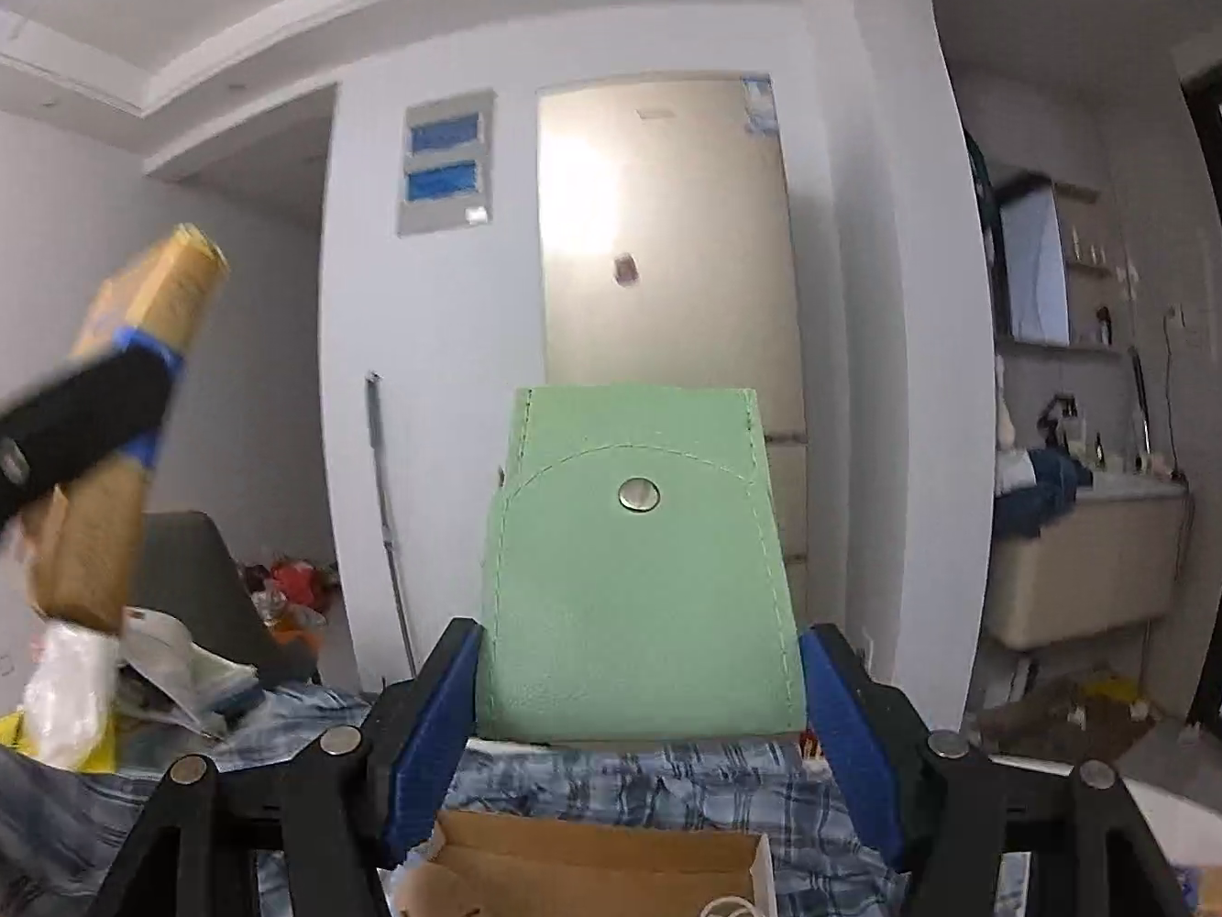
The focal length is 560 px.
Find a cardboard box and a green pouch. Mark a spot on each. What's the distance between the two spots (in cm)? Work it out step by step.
Cardboard box: pixel (604, 865), depth ≈ 32.6 cm
Green pouch: pixel (638, 581), depth ≈ 12.2 cm
Offset in the image plane ≈ 24.5 cm
Depth offset = 32.6 - 12.2 = 20.4 cm
Distance = √(offset in the image plane² + depth offset²) = √(24.5² + 20.4²) = 31.9 cm
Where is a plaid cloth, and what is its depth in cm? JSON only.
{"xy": [641, 773], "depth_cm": 41.5}
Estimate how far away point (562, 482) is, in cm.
13.7
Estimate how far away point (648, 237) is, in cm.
106.8
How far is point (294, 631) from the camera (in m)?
2.297
